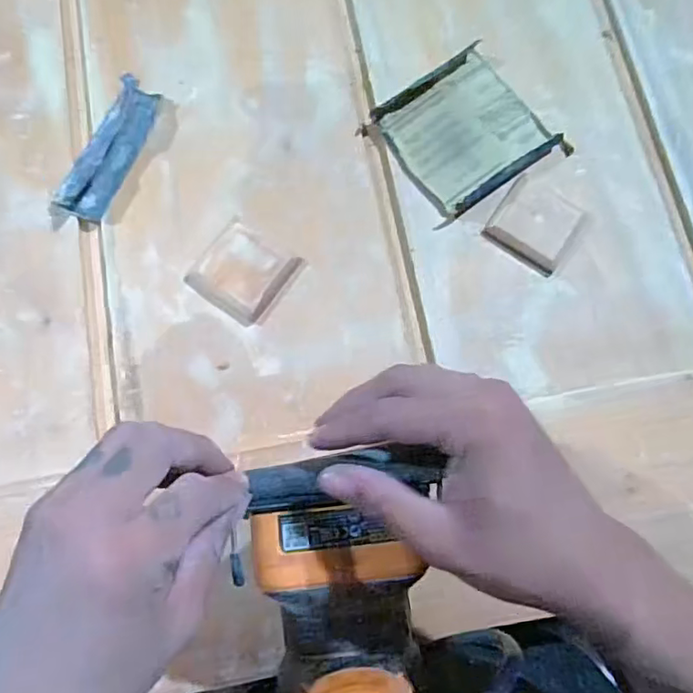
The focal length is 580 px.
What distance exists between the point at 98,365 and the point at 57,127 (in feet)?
0.639

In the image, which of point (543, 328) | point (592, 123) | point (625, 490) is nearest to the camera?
point (625, 490)

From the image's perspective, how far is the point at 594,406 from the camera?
0.390 metres

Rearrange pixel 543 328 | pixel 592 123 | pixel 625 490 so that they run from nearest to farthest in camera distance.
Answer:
pixel 625 490 < pixel 543 328 < pixel 592 123

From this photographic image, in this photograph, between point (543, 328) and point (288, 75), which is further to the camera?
point (288, 75)

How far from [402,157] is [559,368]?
0.196 meters

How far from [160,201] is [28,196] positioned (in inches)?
3.91

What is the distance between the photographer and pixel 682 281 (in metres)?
0.430

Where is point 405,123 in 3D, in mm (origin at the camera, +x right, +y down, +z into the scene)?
(46, -173, 450)

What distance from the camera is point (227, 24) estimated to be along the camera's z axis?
464mm

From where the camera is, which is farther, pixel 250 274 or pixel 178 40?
pixel 178 40

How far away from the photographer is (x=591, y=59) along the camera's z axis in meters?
0.474

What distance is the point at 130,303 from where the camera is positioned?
0.411 m

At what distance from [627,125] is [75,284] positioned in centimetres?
43.9

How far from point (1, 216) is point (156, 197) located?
0.368ft

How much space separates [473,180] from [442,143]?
3.8 cm

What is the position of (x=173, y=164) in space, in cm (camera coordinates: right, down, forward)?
(-13.0, -13.7, 43.7)

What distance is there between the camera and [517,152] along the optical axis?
44.5 cm

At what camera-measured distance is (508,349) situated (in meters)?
0.405

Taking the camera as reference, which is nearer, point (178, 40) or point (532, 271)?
point (532, 271)

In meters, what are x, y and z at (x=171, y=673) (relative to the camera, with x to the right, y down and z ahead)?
(-0.102, 0.191, 0.339)

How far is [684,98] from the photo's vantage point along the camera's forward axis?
1.506 ft

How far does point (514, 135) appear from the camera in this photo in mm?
450
